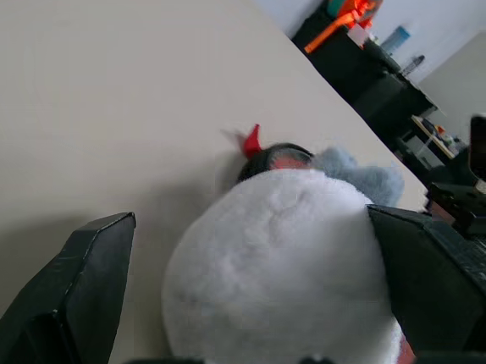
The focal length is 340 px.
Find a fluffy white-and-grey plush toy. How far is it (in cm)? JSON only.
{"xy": [274, 281], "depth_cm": 8.5}
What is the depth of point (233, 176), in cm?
20.2
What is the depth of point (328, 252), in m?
0.090
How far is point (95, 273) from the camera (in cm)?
7.1
